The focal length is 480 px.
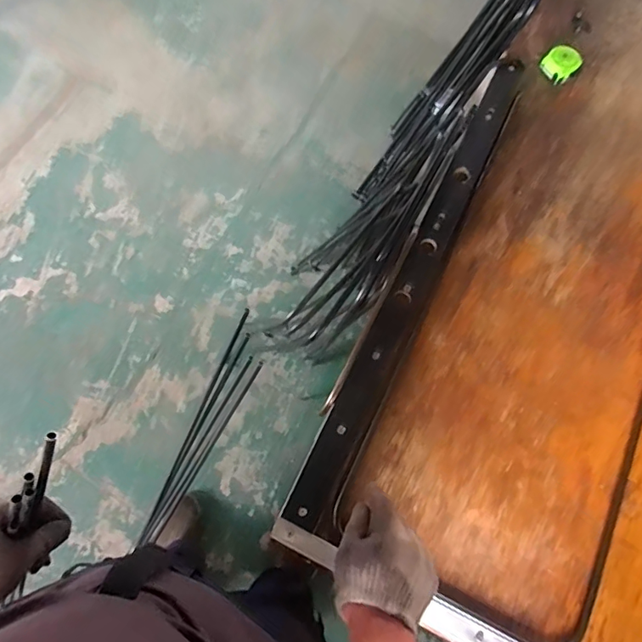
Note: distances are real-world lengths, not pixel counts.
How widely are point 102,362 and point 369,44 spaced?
149.6cm

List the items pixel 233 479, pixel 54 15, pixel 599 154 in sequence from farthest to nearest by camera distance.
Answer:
pixel 54 15 → pixel 233 479 → pixel 599 154

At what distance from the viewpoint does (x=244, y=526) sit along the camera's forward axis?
1.37 metres

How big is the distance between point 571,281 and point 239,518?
1080mm

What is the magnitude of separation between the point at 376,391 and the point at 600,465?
1.067ft

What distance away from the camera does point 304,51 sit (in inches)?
72.74

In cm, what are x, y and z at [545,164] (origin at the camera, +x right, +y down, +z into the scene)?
(38.1, -26.6, 81.3)

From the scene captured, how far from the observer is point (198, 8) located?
190.7 cm

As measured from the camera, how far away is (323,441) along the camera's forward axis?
2.225 ft

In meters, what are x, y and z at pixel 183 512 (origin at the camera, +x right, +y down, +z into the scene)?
(-0.385, 0.534, 1.337)

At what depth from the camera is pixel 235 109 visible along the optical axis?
5.907 feet

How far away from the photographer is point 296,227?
1.68 metres

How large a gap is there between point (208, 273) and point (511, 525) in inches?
48.62

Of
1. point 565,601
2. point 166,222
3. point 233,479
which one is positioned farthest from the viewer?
point 166,222

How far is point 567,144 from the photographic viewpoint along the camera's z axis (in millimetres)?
825

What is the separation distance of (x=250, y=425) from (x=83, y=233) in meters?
0.87

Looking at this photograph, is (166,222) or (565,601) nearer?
(565,601)

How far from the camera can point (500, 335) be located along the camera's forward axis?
727mm

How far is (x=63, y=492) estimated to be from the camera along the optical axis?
4.561ft

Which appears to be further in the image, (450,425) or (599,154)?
(599,154)

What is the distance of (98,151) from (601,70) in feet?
5.18

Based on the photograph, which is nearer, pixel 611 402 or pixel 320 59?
pixel 611 402

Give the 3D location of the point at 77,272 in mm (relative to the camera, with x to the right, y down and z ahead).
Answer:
(-817, -164, 1609)
